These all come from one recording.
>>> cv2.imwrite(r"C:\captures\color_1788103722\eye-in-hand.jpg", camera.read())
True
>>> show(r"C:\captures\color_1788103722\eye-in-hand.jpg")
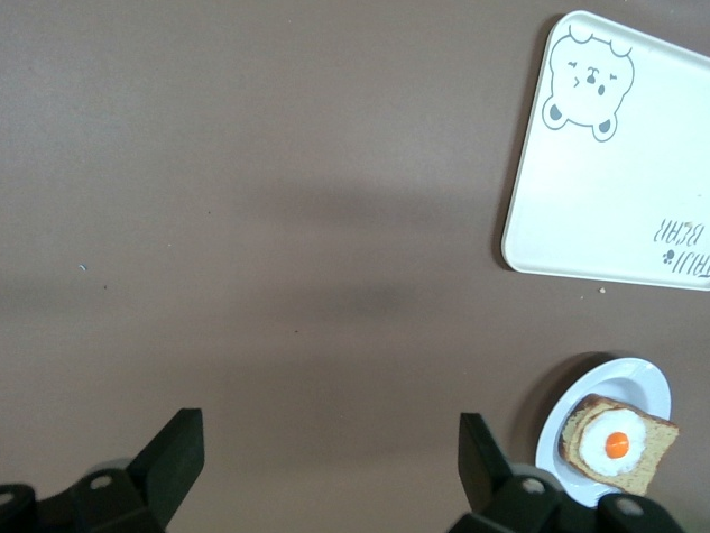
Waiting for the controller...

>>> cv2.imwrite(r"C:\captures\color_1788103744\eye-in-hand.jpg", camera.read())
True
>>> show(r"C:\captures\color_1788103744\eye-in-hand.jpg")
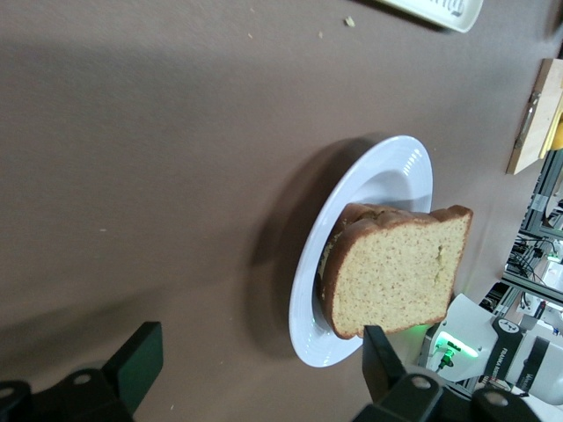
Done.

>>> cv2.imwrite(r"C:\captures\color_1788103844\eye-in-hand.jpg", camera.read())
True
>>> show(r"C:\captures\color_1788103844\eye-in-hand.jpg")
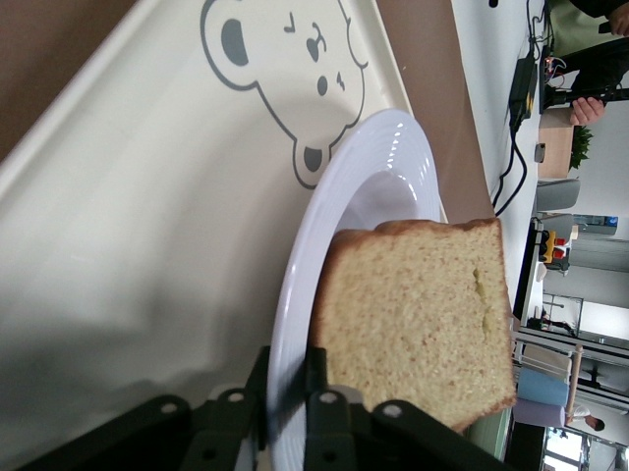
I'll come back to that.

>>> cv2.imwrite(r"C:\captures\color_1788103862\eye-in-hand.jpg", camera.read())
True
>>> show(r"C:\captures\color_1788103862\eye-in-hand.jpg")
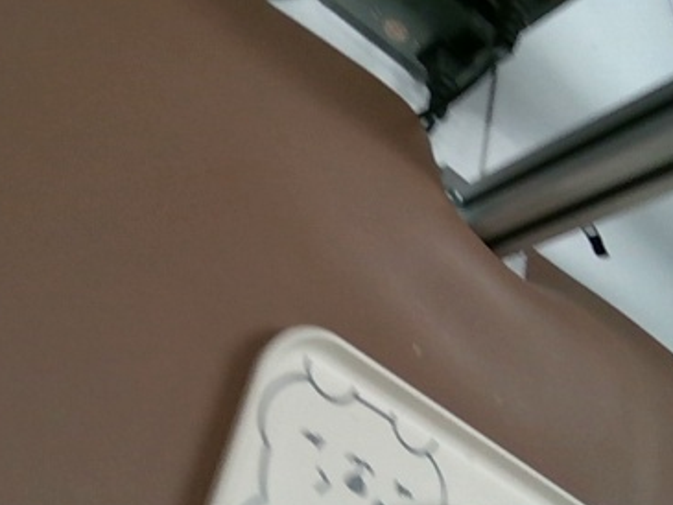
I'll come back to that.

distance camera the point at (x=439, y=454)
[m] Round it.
about 0.36 m
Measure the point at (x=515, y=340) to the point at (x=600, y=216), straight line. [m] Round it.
about 0.09 m
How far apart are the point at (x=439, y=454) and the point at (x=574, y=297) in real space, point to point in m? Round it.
about 0.19 m
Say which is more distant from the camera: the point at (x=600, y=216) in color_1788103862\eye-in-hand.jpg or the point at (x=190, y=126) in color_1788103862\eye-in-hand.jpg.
the point at (x=600, y=216) in color_1788103862\eye-in-hand.jpg
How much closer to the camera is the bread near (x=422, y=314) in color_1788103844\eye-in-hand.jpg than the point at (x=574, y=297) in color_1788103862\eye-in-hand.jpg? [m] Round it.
0.31 m
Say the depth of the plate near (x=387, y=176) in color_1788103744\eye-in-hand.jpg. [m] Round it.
about 0.30 m
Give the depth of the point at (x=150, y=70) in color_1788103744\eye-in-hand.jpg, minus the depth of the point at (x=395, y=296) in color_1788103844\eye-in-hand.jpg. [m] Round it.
-0.02 m
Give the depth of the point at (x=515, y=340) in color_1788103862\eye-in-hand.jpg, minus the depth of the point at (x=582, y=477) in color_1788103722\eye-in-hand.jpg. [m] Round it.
-0.14 m
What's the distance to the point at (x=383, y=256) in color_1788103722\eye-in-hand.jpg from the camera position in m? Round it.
about 0.43 m
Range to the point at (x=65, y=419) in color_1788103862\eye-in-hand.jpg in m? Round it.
about 0.24 m
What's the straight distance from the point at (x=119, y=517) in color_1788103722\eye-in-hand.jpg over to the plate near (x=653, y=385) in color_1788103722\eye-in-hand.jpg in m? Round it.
about 0.65 m
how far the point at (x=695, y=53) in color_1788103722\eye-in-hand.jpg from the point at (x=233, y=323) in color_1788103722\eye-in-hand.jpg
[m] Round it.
about 0.58 m
